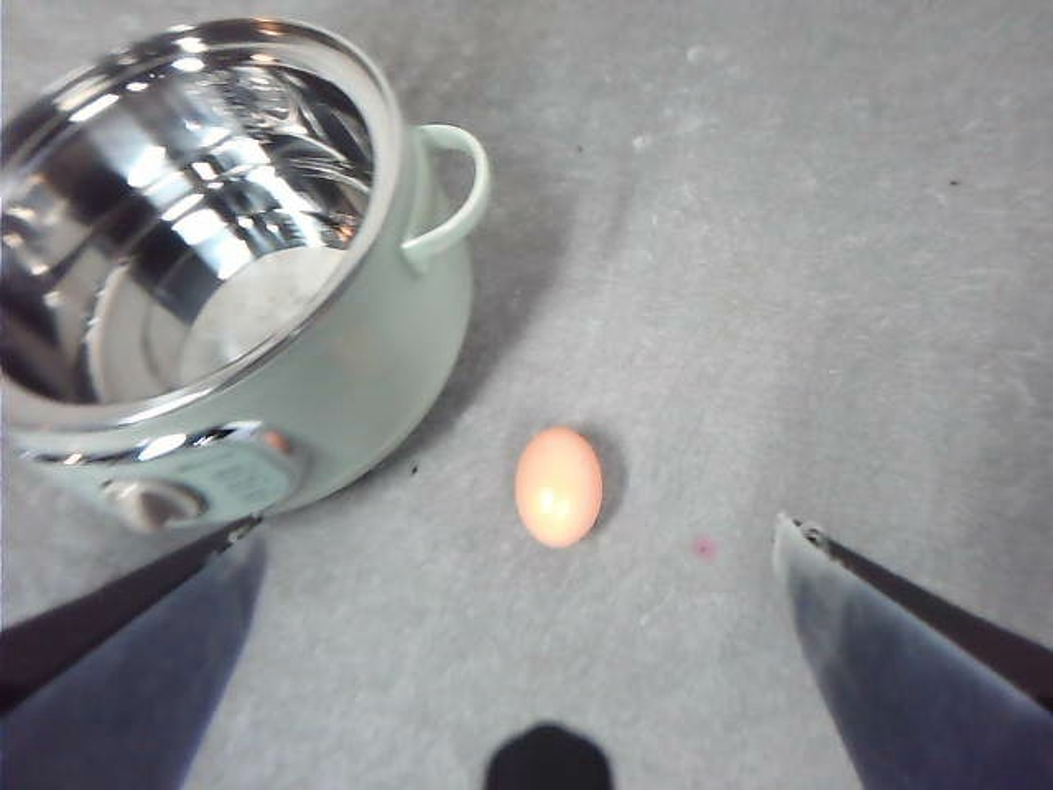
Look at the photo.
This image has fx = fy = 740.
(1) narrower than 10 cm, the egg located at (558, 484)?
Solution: Yes.
